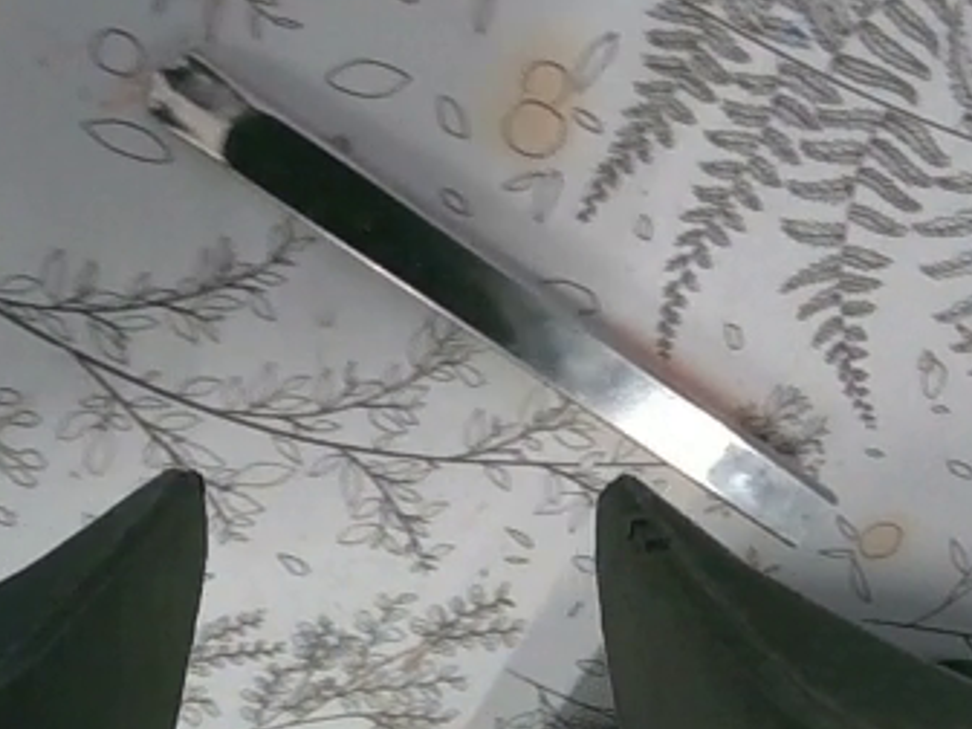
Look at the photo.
Tell me how far into the scene the slim shiny metal bar located at (195, 96) sits, measured from the camera. Reply in plain English.
=> Estimated at 14.2 cm.
Grasp planning: width of the slim shiny metal bar located at (195, 96)? Reply in plain English.
=> Somewhere near 1.0 cm.
